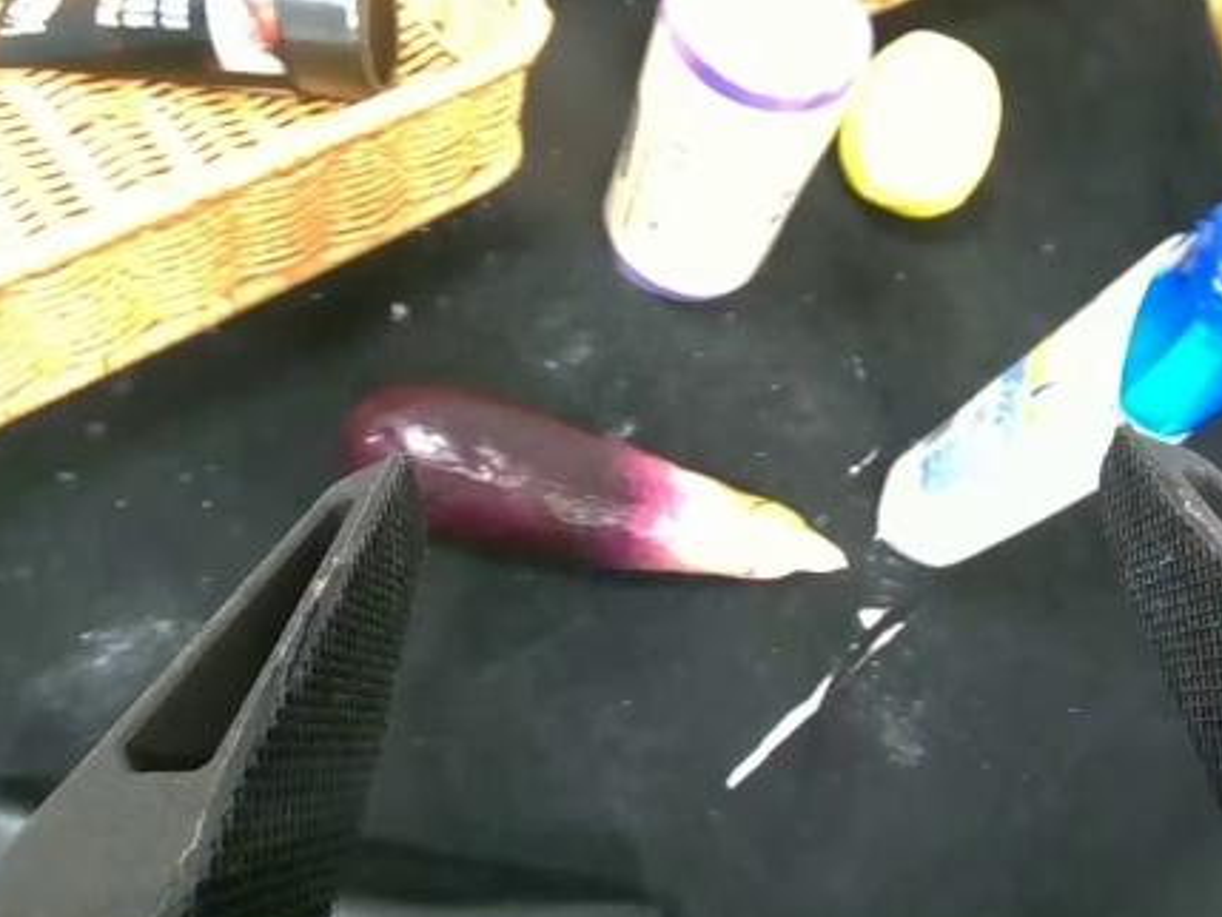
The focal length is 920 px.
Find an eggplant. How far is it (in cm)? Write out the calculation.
Pixel: (536, 488)
Edges: (348, 431), (799, 572)
Apparent span = sqrt((799 - 348)^2 + (572 - 431)^2) = 473 px
Actual span: about 15.5 cm
Depth = focal length * actual span / apparent span = 920 * 15.5 / 473 = 30.1 cm
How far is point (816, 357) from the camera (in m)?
0.370
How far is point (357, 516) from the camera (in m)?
0.104
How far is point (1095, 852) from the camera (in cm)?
32.8
